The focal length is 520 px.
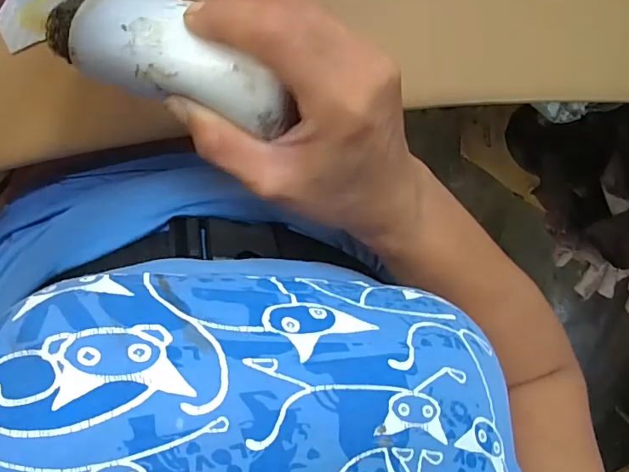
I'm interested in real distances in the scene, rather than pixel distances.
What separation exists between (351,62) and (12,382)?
0.15m

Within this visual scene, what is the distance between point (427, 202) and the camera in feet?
0.75

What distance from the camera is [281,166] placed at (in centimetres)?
18.7

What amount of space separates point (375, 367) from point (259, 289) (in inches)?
2.01

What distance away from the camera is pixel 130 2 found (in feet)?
0.59

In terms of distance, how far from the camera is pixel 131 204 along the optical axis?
0.826 ft

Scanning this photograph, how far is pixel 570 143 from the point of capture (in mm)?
823

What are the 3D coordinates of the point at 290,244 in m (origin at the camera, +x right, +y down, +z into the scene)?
(-0.012, 0.004, 0.251)

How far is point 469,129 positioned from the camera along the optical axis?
3.851ft

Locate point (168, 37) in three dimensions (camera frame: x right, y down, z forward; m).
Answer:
(-0.049, -0.072, 0.173)

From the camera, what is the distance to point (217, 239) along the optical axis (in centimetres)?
23.5

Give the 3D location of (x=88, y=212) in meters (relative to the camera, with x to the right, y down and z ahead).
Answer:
(-0.118, -0.013, 0.257)

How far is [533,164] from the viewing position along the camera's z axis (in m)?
0.88

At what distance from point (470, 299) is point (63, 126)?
8.66 inches

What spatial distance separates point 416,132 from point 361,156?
95.4 centimetres

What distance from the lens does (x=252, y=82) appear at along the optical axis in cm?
17.0

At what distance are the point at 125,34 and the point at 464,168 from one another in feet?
3.75
